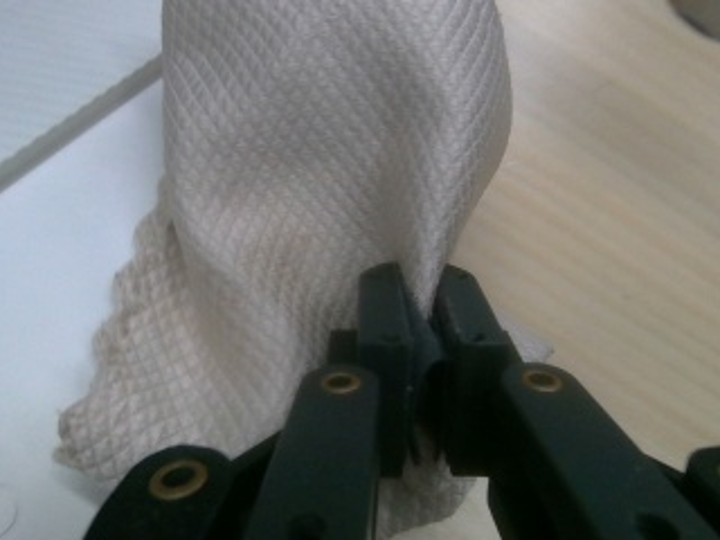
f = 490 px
Is the point at (424, 102) more distant from the camera than 5 cm?
Answer:
yes
Next: the point at (653, 298) or the bunched beige cloth at (329, 145), which is closer to the camera?
Answer:
the bunched beige cloth at (329, 145)
What is the distance between the camera and the point at (320, 388)? I need it in cm.
Answer:
around 6.6 cm
Would you say the point at (500, 496) is behind the point at (212, 320), depth-wise, from the camera's view?
Answer:
no
how far away is the point at (25, 102) from the camera in this shot
I need it in cm.
Answer:
around 12.0 cm
Work out how far the point at (309, 235) is from the camera's viewpoint. I need it in cm.
Answer:
around 10.1 cm
What's the length of the vector from the point at (653, 298) to the bunched beige cloth at (329, 145)? I need it in cm.
Answer:
around 12.8 cm
I want to know how far the point at (424, 102) is from the point at (25, 102). I need it in cm.
Answer:
around 9.9 cm
